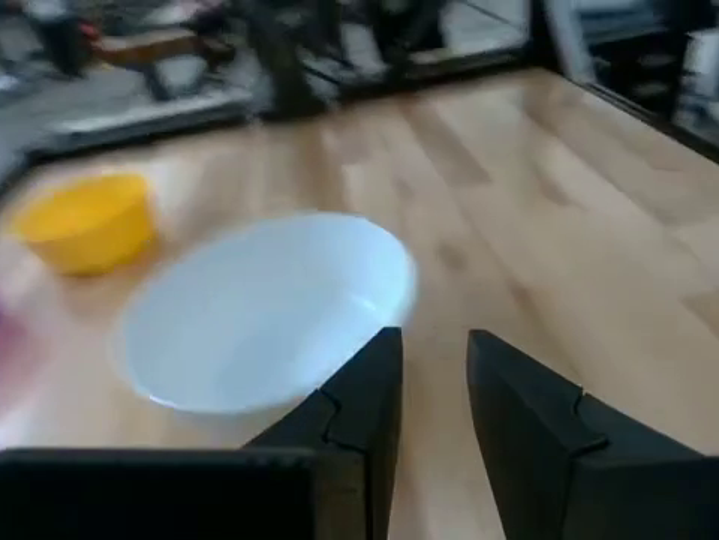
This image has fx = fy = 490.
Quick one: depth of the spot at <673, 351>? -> about 258 mm
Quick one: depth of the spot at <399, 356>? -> about 90 mm
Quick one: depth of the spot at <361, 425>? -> about 64 mm
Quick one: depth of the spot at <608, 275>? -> about 318 mm
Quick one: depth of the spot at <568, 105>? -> about 575 mm
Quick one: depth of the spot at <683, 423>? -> about 223 mm
